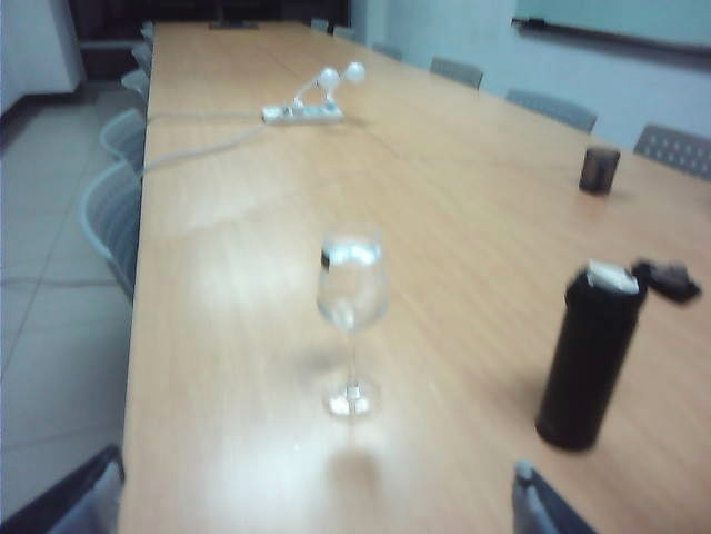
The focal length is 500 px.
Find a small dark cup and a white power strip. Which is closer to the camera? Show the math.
Small dark cup: pixel (601, 160), depth ~ 116.7 cm
White power strip: pixel (327, 114), depth ~ 173.5 cm
Compare the depths: 116.7 < 173.5
Closer: small dark cup
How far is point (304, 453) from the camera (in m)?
0.538
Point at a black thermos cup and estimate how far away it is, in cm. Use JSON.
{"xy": [603, 310], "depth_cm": 43.5}
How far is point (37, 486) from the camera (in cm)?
134.7
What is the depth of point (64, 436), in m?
1.493
